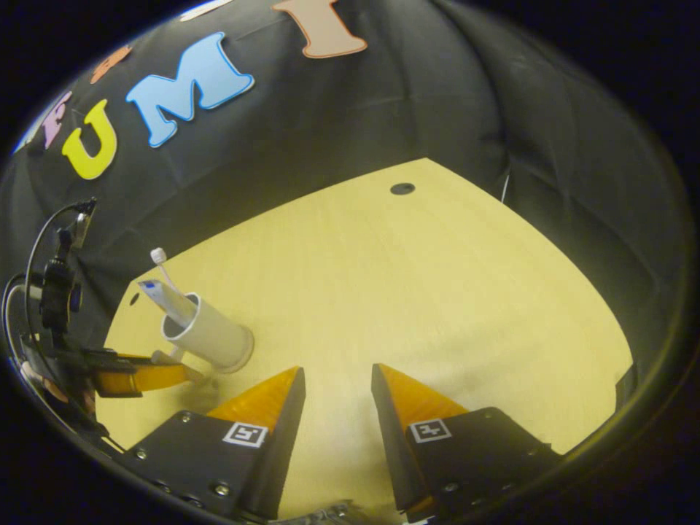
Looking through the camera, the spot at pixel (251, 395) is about 0.098 m away.
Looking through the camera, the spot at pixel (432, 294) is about 0.277 m away.
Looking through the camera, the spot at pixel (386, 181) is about 0.493 m away.
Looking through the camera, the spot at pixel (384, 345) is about 0.251 m away.
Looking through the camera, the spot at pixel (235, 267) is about 0.453 m away.
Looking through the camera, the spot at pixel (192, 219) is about 0.540 m away.
